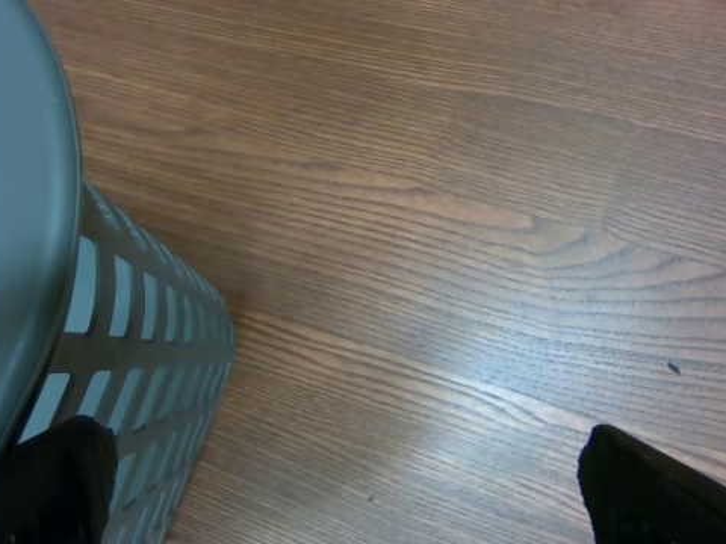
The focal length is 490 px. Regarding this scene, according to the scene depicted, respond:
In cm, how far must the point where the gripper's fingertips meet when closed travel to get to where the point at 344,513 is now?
26.8

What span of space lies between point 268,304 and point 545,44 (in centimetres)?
29.0

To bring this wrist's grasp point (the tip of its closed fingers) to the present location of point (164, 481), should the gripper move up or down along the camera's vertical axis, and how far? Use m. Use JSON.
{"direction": "down", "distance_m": 0.072}

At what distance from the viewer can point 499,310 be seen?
1.140 feet

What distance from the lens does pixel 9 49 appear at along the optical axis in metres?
0.083

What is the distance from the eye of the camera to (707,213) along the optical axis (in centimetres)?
35.2

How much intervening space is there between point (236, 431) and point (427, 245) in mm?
190

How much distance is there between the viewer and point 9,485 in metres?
0.067

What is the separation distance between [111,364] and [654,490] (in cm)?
13.5

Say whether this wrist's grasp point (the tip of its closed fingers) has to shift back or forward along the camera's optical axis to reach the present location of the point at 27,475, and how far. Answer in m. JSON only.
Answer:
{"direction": "back", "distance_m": 0.024}

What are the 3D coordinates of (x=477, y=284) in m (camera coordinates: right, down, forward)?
(0.080, 0.009, 0.351)

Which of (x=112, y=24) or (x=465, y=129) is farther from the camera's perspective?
(x=112, y=24)

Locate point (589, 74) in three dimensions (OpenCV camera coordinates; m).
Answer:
(0.171, -0.149, 0.376)

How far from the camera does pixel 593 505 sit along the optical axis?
3.69 inches

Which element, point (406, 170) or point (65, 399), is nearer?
point (65, 399)

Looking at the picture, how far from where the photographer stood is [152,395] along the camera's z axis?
18.5cm

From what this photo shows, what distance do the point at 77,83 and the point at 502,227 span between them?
1.199 feet

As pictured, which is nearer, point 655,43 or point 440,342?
point 440,342

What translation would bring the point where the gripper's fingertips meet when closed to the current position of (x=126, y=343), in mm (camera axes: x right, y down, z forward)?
(-68, -12, 52)

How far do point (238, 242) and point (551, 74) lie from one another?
0.884 ft

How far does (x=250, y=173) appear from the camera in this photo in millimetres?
377

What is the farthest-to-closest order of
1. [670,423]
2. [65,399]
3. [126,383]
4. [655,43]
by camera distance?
[655,43] → [670,423] → [126,383] → [65,399]

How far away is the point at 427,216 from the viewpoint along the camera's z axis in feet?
1.189

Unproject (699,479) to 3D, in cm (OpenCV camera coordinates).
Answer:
(4.9, 3.1, 7.3)

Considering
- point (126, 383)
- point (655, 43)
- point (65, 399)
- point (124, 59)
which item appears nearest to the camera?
point (65, 399)

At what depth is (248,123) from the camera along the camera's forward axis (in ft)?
1.262

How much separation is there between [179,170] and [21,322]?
1.083ft
